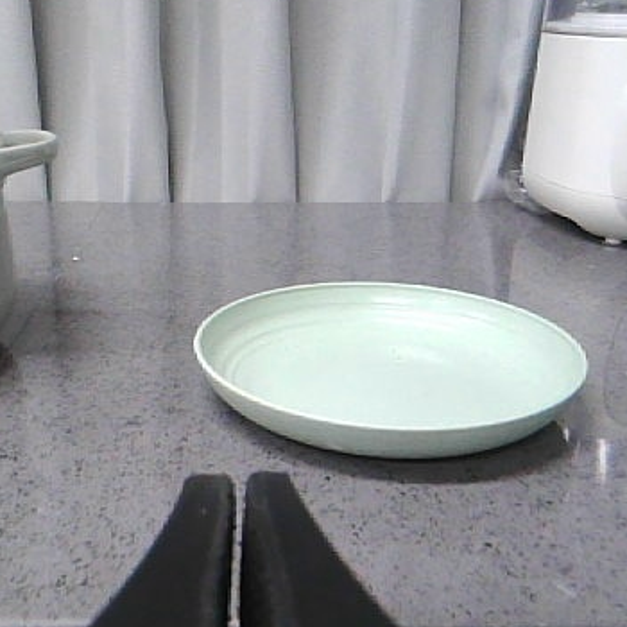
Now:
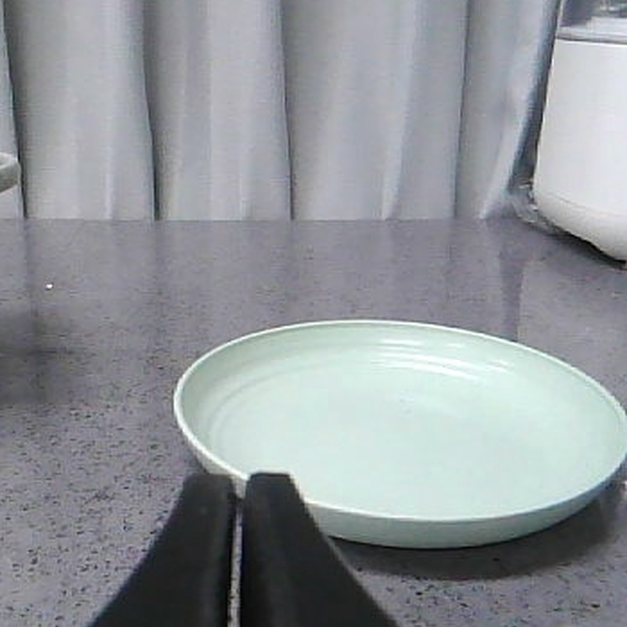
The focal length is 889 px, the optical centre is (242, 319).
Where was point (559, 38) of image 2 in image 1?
[545, 32]
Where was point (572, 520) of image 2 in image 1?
[536, 441]
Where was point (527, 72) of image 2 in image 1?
[517, 64]
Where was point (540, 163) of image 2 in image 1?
[527, 149]
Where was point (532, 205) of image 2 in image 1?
[522, 188]
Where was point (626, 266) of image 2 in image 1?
[604, 241]
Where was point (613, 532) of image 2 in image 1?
[570, 450]
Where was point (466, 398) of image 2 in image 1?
[450, 347]
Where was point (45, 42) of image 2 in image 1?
[68, 36]
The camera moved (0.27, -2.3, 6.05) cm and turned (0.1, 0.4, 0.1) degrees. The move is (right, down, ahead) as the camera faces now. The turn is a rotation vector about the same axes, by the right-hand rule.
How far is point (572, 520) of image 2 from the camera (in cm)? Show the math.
Match in image 1: (536, 441)
Lens distortion: small
With the camera's turn undone = (536, 441) rotated by (-0.1, -0.4, -0.1) degrees = (529, 442)
Shift in y = 442 - 520 = -78 px
Pixels from centre = 442 - 319 = 123 px
Depth = (focal length × move down - pixels from centre × move ahead) / shift = (889 × (-2.3) - 123 × 6.05) / (-78) = (-2044.7 - 744.15) / (-78) = -2788.85 / (-78) = 35.8 cm
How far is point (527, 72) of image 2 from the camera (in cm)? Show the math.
Match in image 1: (517, 64)
Lens distortion: small
With the camera's turn undone = (517, 64) rotated by (-0.1, -0.4, -0.1) degrees = (510, 66)
Shift in x = 510 - 527 = -17 px
Pixels from centre = 510 - 242 = 268 px
Depth = (focal length × move right - pixels from centre × move ahead) / shift = (889 × 0.27 - 268 × 6.05) / (-17) = (240.03 - 1621.4) / (-17) = -1381.37 / (-17) = 81.3 cm
